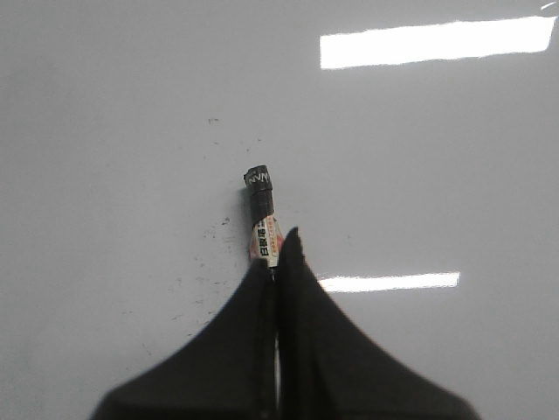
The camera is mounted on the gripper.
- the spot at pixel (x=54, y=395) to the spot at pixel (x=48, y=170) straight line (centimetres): 18
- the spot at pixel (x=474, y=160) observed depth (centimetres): 37
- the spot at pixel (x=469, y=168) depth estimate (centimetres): 36
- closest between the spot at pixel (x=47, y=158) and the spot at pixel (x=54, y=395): spot at pixel (x=54, y=395)
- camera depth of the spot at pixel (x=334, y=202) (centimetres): 36
